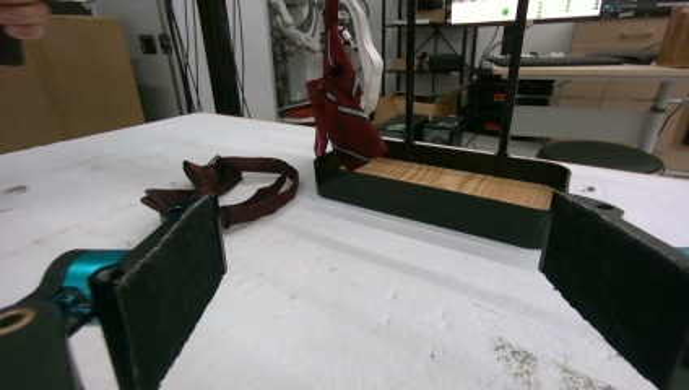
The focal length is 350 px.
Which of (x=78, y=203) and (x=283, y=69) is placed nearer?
(x=78, y=203)

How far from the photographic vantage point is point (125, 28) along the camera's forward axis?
2.068m

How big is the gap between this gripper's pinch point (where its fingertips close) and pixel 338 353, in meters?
0.084

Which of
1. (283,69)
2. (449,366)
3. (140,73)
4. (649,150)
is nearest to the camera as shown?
(449,366)

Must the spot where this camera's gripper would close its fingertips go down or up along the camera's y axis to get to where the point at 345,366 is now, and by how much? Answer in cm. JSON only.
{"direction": "down", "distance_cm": 7.0}

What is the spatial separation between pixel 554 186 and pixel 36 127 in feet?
6.483

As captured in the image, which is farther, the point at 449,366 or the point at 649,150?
the point at 649,150

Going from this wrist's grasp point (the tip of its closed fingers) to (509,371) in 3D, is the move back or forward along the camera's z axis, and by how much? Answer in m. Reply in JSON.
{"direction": "forward", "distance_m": 0.038}

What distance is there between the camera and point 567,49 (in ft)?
6.626

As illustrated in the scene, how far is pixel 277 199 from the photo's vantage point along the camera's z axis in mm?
287

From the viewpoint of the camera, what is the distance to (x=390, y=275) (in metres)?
0.213

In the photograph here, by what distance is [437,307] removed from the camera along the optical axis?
187 millimetres

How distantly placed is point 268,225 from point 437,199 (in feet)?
0.424

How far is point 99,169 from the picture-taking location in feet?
1.320

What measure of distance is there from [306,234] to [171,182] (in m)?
0.185

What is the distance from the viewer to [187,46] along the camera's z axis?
55.37 inches

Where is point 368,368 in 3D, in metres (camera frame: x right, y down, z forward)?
(0.010, 0.076, 0.155)

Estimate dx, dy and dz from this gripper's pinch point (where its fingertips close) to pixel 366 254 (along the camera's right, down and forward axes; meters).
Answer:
(0.006, 0.033, 0.122)

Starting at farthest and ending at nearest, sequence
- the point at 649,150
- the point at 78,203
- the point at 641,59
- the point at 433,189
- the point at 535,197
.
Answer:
the point at 649,150, the point at 641,59, the point at 78,203, the point at 535,197, the point at 433,189

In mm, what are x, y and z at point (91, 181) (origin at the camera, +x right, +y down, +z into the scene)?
(-267, -14, 371)

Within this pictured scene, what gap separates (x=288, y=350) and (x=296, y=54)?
9.969 feet

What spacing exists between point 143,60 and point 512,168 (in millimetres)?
2379

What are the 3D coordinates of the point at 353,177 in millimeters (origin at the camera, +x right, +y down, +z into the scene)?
(7, -13, 289)

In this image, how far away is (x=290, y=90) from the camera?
10.337ft

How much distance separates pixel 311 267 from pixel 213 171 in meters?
0.155

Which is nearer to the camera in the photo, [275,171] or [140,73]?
[275,171]

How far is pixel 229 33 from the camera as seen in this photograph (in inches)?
54.73
